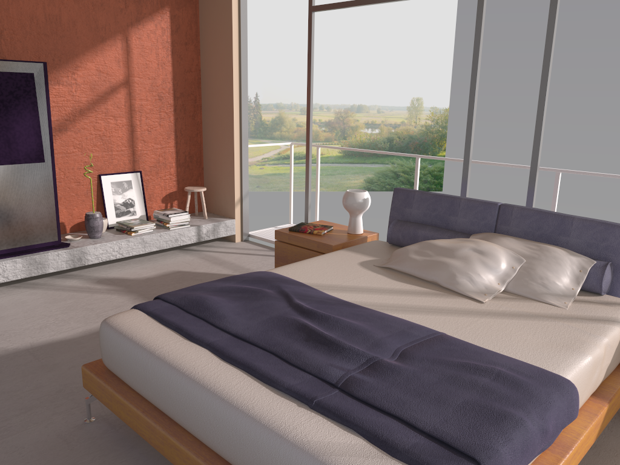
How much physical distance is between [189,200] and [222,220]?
0.42 meters

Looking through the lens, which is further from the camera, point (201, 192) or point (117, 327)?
point (201, 192)

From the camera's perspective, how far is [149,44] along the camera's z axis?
552 cm

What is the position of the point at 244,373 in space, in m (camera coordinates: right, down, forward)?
(-0.25, 0.55, 2.07)

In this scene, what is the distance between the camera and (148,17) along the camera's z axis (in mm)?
5456

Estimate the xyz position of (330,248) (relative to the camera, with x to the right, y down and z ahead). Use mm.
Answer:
(149, 118, 3936)

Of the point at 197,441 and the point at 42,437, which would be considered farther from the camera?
the point at 42,437

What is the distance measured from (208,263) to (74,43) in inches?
94.3

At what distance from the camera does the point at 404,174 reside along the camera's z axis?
2358cm

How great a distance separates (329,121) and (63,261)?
18851 mm

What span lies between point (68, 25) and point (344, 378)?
448cm

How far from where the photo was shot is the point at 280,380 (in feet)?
6.48

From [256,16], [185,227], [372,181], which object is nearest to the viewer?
[185,227]

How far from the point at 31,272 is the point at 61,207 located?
874mm

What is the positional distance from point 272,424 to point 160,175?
4570 mm

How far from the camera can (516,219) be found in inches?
135

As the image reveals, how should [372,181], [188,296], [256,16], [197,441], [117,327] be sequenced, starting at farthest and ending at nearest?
[372,181], [256,16], [188,296], [117,327], [197,441]

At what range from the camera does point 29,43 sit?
4.72 m

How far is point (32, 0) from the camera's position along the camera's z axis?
4.67 meters

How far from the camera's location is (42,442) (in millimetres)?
2534

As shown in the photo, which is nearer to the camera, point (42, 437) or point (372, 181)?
point (42, 437)

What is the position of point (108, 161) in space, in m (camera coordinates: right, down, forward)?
(-2.04, -0.71, 5.43)

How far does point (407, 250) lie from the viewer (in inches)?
132
